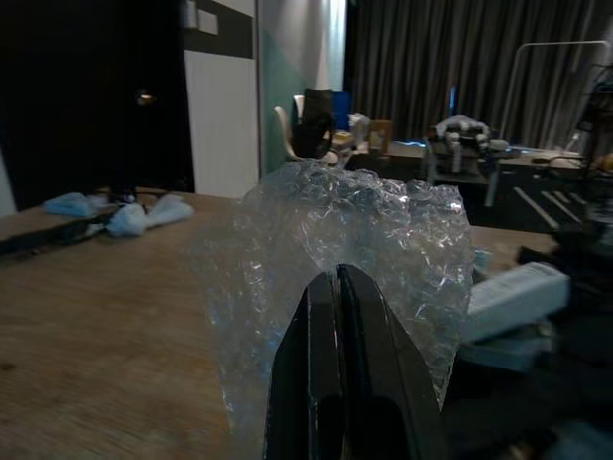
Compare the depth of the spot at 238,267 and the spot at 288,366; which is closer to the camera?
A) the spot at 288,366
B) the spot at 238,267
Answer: A
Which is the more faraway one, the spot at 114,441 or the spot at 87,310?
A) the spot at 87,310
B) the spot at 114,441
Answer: A
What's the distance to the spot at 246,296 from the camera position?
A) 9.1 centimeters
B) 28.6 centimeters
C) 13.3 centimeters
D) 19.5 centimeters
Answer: C
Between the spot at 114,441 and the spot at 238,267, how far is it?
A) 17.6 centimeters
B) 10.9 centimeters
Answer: A
